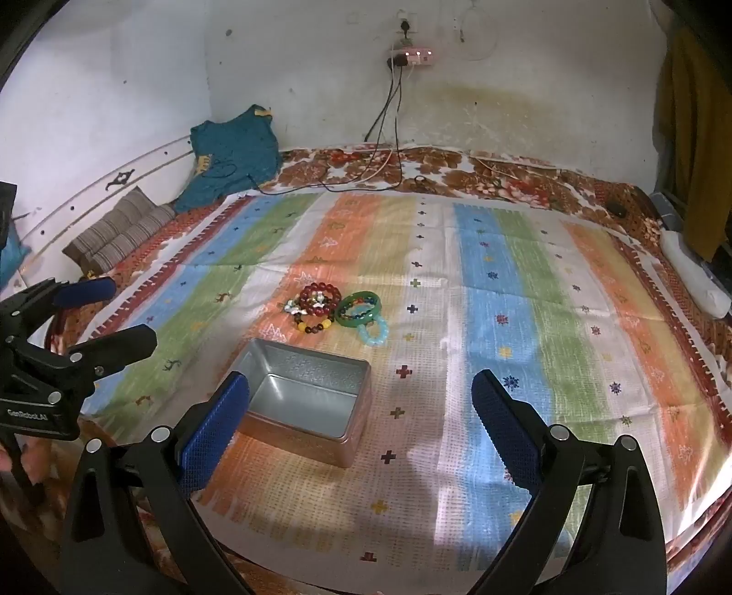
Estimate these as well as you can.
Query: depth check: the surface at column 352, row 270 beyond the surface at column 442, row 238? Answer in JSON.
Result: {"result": false}
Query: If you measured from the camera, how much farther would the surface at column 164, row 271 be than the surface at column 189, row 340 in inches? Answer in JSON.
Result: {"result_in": 6.5}
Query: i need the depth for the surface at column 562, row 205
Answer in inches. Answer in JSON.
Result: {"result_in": 28.2}
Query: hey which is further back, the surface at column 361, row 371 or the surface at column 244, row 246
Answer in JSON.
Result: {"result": "surface at column 244, row 246"}
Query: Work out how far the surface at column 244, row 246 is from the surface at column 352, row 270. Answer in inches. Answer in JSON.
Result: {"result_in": 10.7}
